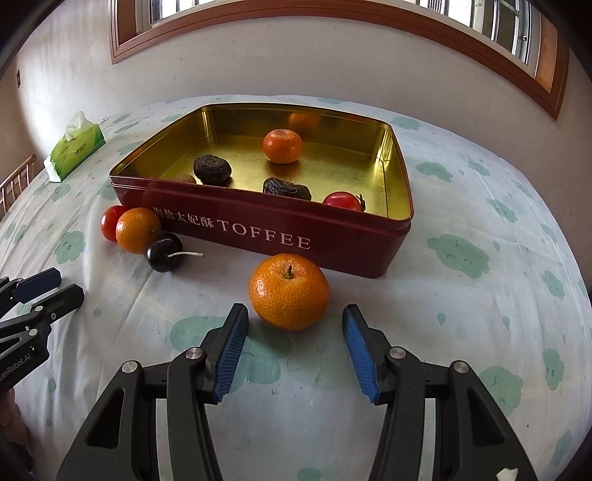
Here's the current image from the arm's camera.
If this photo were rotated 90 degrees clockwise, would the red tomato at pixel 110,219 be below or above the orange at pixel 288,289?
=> above
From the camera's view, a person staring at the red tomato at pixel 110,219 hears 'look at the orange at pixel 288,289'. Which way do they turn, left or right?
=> right
